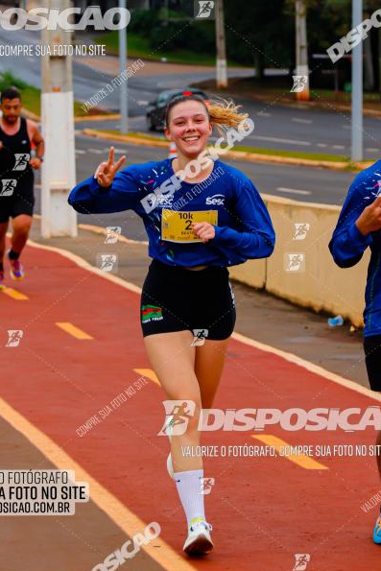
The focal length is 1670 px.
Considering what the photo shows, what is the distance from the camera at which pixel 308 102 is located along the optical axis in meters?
66.8

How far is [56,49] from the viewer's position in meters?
22.0

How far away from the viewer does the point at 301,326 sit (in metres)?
14.7

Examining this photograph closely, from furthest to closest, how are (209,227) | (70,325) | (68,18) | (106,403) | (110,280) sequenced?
(68,18) > (110,280) > (70,325) > (106,403) > (209,227)

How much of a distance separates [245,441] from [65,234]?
12482 mm

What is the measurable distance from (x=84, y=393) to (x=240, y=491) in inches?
114

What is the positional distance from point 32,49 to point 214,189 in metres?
22.1

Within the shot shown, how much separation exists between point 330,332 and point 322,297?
813 mm

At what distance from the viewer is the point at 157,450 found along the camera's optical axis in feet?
31.4

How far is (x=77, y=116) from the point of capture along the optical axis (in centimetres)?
6374

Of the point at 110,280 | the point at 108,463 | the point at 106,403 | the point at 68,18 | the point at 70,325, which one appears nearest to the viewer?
the point at 108,463

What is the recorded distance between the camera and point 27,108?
66.8 metres

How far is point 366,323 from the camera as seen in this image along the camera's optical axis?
7.55 metres

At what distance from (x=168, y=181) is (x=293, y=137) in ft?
142

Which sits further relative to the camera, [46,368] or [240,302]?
[240,302]

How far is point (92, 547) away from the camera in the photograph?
7.48m

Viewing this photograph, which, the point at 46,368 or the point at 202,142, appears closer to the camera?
the point at 202,142

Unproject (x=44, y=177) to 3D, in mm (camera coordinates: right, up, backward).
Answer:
(-1947, 1448, -22269)

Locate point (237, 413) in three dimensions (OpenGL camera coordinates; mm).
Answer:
(301, -818, -10716)

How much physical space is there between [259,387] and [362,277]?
2.73m

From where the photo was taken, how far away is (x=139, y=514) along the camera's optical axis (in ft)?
26.5

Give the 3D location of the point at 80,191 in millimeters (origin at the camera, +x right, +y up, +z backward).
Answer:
(-518, 441, -7829)
